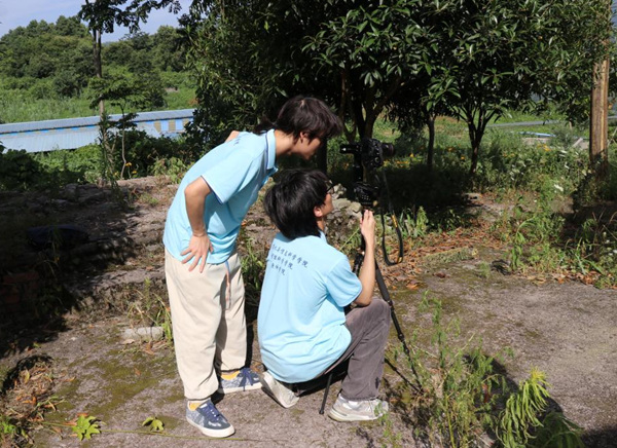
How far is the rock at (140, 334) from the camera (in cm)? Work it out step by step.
Edge pixels: (121, 335), (163, 333)
Real size ≈ 31.5 cm
Size in the image = √((163 − 121)² + (335 − 333)²) = 42 px
Focal length ≈ 540 px
Depth = focal length × real size / size in the image = 540 × 31.5 / 42 = 405.0 cm
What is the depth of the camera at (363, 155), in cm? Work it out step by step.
Edge pixels: (342, 144), (389, 157)
Real size ≈ 30.6 cm
Size in the image = √((389 − 342)² + (157 − 144)²) = 49 px
Depth = focal length × real size / size in the image = 540 × 30.6 / 49 = 337.2 cm
